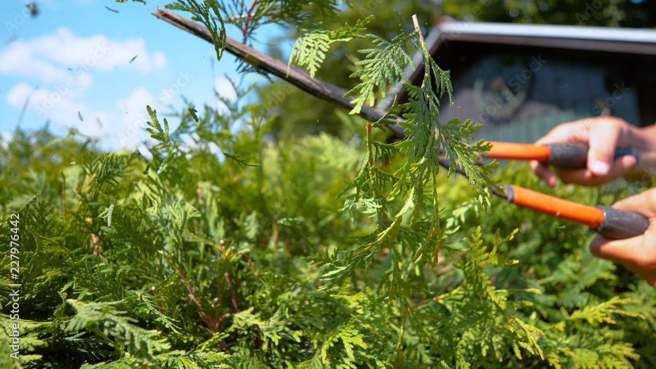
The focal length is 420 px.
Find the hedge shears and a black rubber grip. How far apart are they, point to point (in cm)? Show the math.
Hedge shears: at (510, 192), depth ~ 38.3 cm
Black rubber grip: at (578, 155), depth ~ 48.9 cm
Gap across the image ~ 13.2 cm
Depth gap = 48.9 - 38.3 = 10.6 cm
Total distance = sqrt(gap across the image**2 + depth gap**2) = sqrt(13.2**2 + 10.6**2) = 16.9 cm
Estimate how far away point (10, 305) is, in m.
0.30
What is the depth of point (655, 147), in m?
0.57
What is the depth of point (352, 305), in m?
0.34
